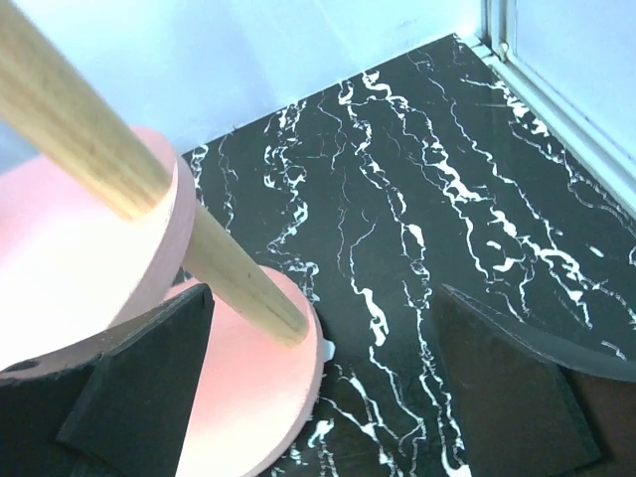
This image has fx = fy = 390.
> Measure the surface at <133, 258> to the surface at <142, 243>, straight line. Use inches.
0.3 inches.
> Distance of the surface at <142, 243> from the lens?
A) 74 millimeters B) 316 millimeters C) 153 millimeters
C
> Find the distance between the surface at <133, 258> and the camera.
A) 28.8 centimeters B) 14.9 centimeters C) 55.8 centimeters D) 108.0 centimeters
B
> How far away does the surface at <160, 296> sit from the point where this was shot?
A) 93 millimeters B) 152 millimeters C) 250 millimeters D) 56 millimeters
B
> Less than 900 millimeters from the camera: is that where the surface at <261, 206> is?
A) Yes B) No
A
